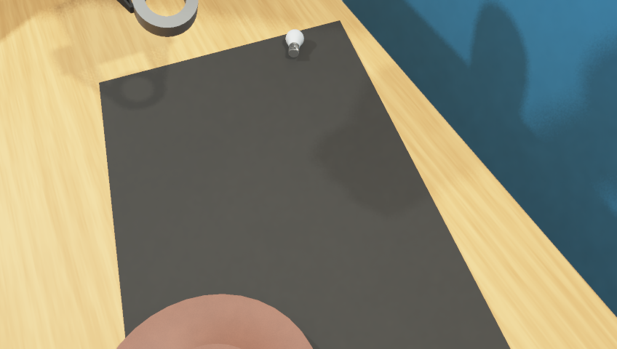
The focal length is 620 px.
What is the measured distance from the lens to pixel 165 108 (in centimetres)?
66.3

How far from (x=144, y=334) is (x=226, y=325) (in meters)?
0.065

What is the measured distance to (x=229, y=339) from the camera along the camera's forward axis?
1.601 ft

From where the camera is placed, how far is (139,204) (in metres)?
0.587

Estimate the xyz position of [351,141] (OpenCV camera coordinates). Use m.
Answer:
(0.042, -0.032, 0.610)

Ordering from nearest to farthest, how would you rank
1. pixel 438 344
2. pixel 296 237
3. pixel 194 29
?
1. pixel 438 344
2. pixel 296 237
3. pixel 194 29

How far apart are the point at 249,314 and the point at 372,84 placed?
0.286 metres

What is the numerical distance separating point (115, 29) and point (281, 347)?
474 mm

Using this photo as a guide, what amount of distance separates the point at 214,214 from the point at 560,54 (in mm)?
578

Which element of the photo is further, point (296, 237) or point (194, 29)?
point (194, 29)

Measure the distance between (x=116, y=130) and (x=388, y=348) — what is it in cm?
36.1

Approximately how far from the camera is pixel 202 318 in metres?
0.495

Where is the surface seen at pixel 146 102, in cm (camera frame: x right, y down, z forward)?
(-17.4, -7.8, 67.2)

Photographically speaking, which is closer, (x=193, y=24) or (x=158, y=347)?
(x=158, y=347)

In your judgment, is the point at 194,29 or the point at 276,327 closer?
the point at 276,327

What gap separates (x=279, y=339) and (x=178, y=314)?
85 mm

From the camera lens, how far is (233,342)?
48.7 centimetres

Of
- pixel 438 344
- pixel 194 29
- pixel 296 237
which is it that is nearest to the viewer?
pixel 438 344

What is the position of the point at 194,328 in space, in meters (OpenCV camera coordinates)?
(-0.090, 0.121, 0.492)

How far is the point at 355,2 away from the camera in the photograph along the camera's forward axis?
1.512m

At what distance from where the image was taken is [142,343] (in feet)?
1.593

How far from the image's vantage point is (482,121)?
1163 mm

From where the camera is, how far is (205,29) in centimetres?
74.5
